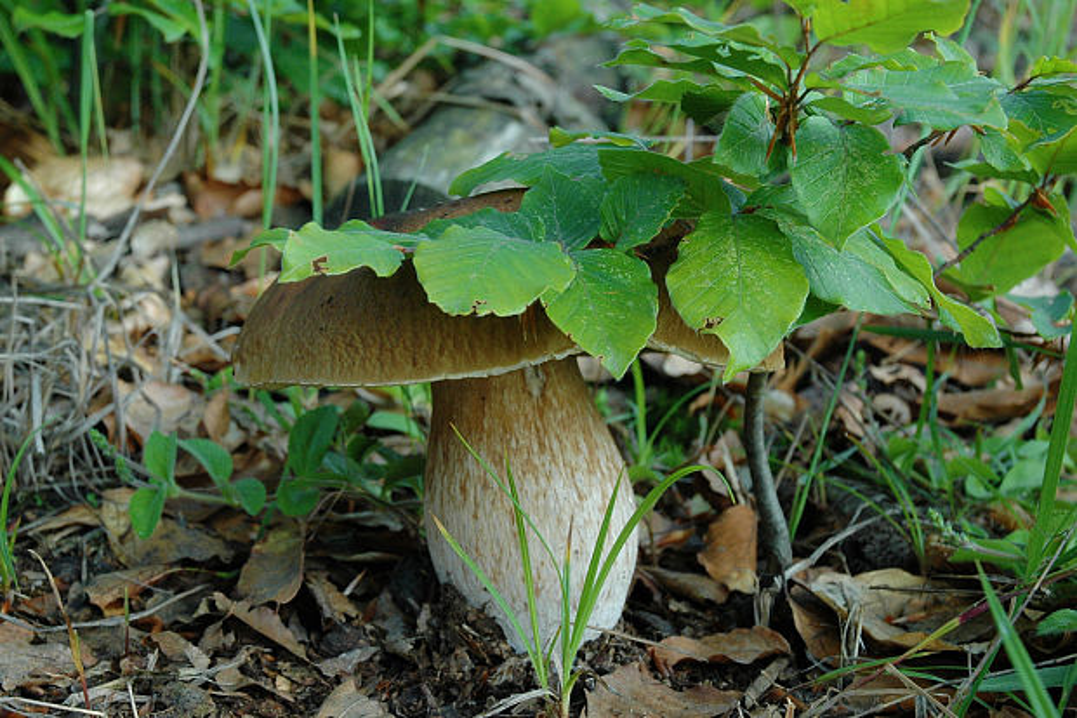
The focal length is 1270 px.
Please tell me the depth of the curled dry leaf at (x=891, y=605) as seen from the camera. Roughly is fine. 48 centimeters
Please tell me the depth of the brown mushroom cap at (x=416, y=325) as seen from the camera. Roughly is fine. 39 centimeters
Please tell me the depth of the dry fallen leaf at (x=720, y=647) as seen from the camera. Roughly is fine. 46 centimeters
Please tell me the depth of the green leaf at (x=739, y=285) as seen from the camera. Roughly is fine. 36 centimeters
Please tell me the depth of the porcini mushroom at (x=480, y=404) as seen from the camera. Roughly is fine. 45 centimeters
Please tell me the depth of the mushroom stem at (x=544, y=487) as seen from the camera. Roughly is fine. 45 centimeters
